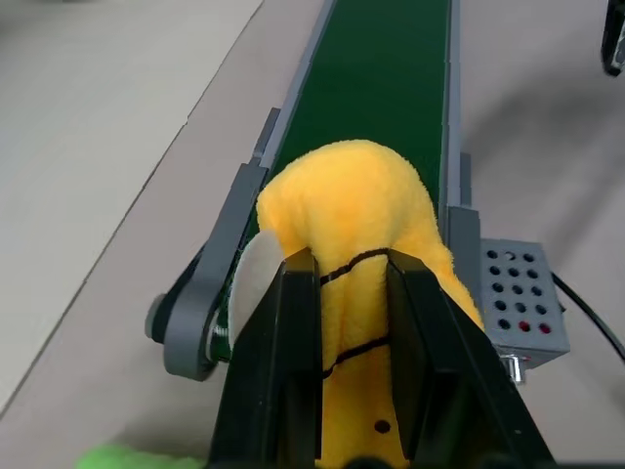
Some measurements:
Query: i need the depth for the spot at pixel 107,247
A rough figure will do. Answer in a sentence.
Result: The distance between the lens and the spot at pixel 107,247 is 23 cm.
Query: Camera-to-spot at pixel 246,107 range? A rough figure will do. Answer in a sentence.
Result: The estimated depth of the spot at pixel 246,107 from the camera is 30 cm.
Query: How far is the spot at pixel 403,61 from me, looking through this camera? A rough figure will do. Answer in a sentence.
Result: The image puts the spot at pixel 403,61 at a depth of 23 cm.
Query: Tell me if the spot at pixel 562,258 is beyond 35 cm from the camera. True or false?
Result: False
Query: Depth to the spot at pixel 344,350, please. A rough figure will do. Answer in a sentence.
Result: The spot at pixel 344,350 lies at roughly 9 cm from the camera.
